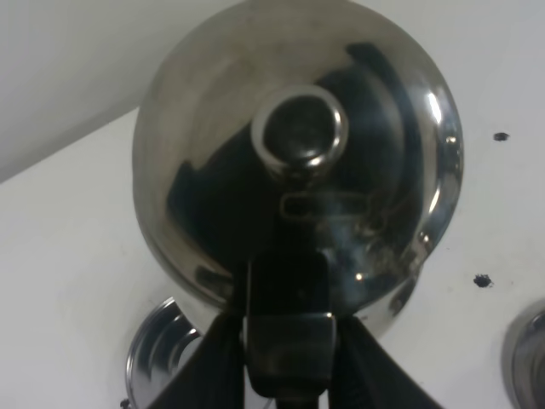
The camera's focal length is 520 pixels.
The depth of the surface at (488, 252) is 34.6 cm.
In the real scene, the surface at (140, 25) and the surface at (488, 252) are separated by 34.1 cm, point to point.
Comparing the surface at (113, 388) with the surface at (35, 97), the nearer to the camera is the surface at (113, 388).
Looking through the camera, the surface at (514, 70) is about 40.5 cm away.
